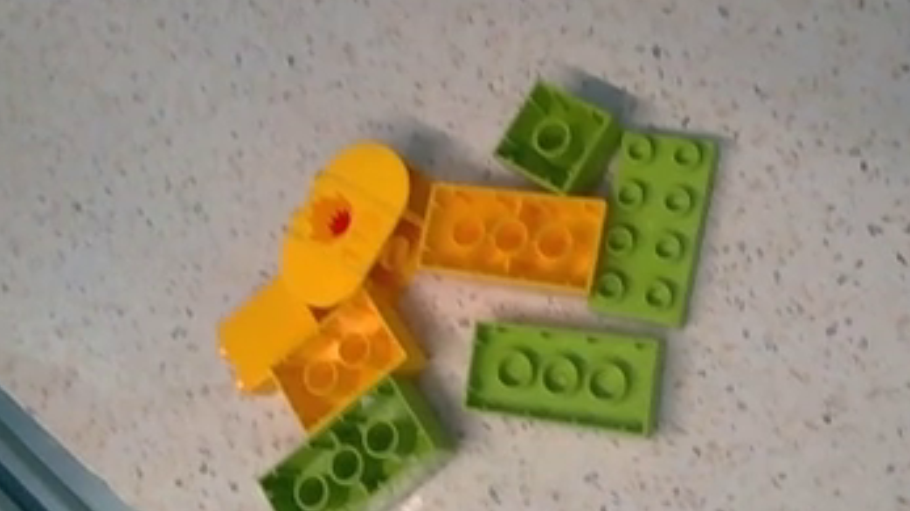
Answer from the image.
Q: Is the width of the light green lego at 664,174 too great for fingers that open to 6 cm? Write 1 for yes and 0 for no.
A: 0
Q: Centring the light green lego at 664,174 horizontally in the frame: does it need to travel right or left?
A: left
